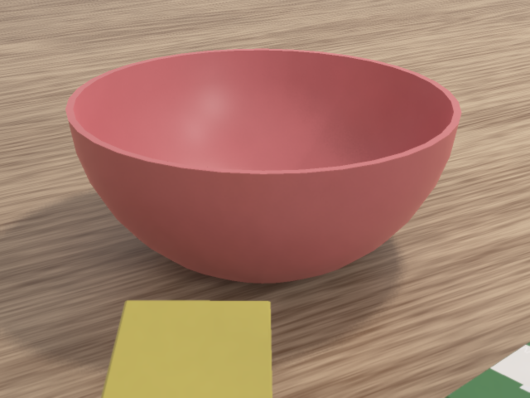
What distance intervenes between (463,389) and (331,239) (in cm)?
8.7

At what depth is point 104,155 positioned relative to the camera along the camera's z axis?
35.5 cm

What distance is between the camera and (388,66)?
451 mm

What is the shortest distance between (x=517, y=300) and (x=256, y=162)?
0.146m

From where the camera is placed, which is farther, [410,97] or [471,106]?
[471,106]

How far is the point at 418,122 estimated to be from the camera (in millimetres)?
435

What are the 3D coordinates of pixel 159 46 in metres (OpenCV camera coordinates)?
(-0.079, -0.114, 0.733)

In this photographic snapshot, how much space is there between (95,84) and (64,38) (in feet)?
1.123

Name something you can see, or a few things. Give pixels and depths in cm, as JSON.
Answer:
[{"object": "bowl", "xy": [262, 133], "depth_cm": 47.8}]

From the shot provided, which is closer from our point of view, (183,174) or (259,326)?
(259,326)

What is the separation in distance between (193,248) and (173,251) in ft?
0.044

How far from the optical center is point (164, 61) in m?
0.460

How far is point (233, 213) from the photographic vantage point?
34.1 centimetres

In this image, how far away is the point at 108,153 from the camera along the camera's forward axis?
1.158 feet

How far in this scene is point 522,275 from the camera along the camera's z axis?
0.407 meters

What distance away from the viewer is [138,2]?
2.847 ft

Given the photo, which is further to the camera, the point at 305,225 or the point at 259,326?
the point at 305,225

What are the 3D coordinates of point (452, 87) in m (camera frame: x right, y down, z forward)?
(0.123, -0.073, 0.644)
